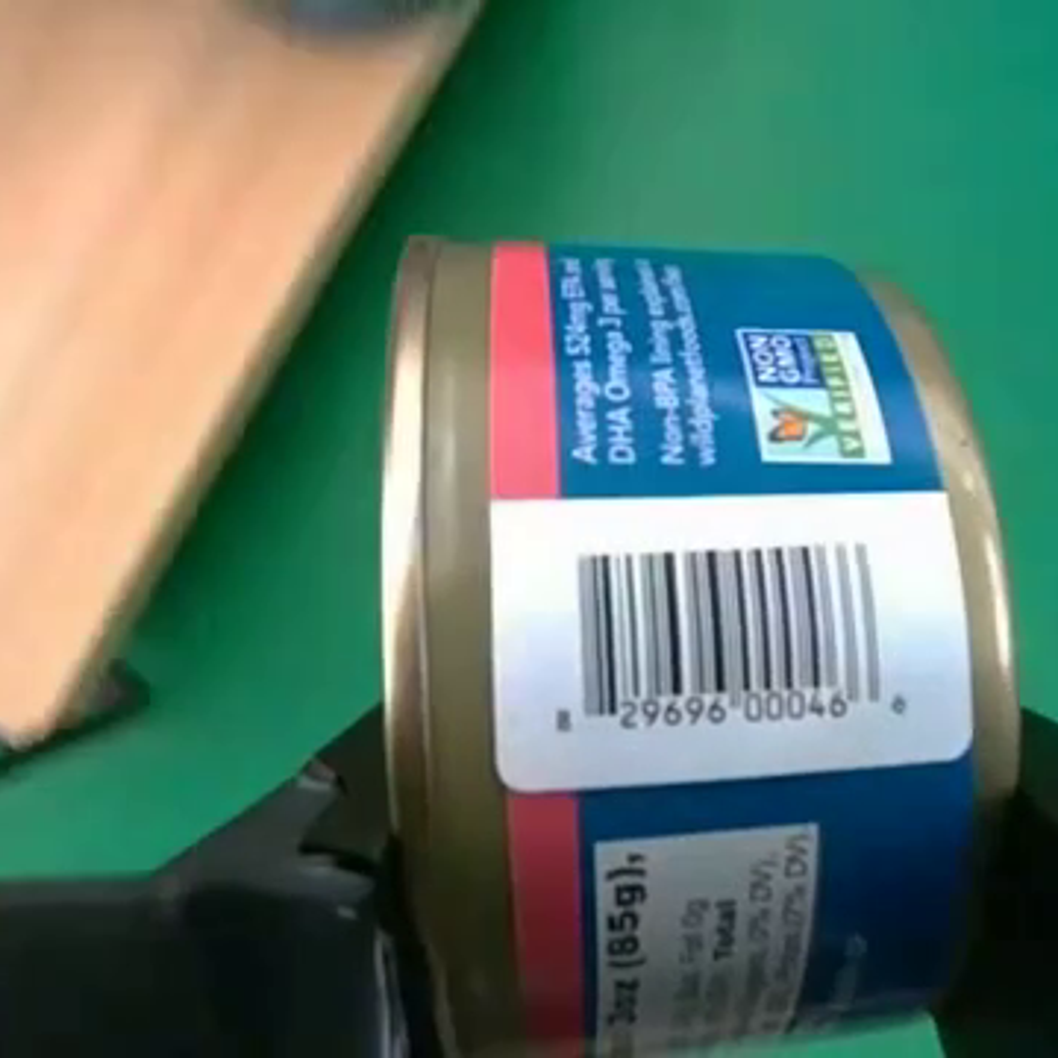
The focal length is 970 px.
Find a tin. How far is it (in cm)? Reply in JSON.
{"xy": [706, 747], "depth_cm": 6.6}
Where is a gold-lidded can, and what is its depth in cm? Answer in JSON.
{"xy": [459, 803], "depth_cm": 6.5}
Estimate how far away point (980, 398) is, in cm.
24.7
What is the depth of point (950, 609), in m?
0.069
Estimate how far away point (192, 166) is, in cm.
20.7
